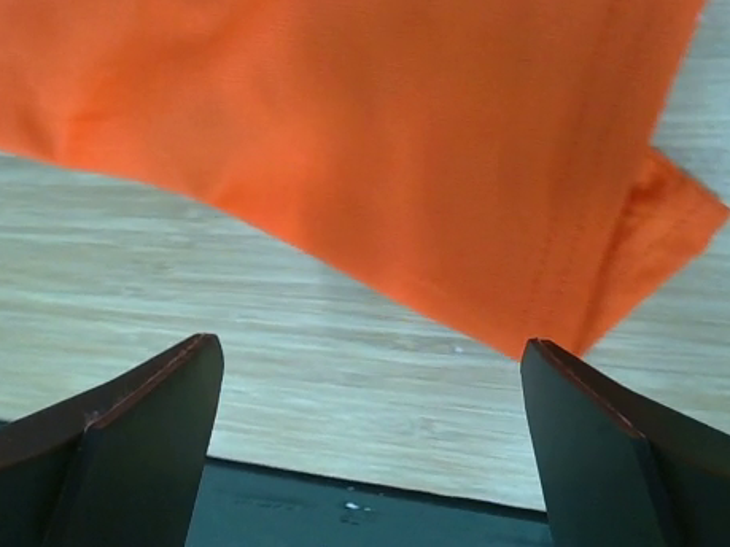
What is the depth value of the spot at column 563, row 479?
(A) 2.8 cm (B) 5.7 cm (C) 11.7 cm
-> C
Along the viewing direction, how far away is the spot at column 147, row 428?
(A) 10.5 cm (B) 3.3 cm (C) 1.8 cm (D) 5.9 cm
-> A
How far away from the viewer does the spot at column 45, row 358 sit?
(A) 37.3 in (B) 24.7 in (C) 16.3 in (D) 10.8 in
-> D
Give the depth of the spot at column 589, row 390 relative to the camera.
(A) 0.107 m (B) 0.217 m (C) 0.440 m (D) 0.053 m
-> A
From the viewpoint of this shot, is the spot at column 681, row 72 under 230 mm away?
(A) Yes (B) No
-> A
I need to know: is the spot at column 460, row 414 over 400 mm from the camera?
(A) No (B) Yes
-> A
